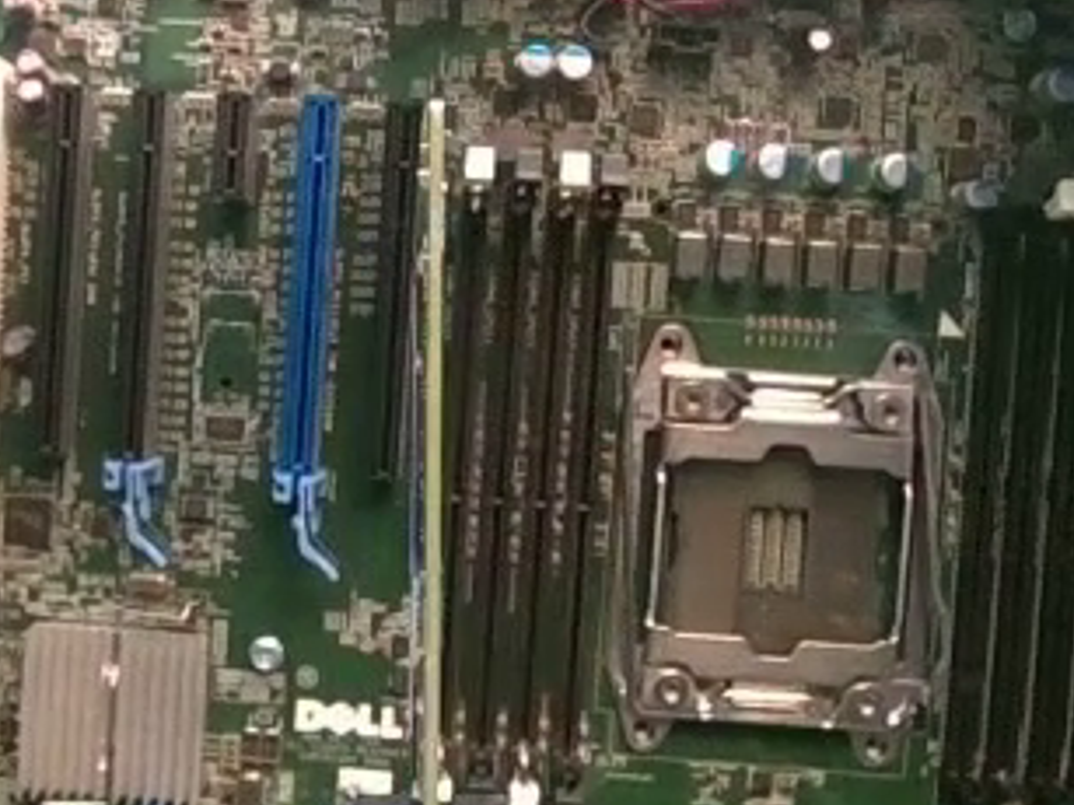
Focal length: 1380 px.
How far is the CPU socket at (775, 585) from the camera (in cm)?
33.0
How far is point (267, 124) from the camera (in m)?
0.34
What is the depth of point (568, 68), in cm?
32.3
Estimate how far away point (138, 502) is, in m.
0.33
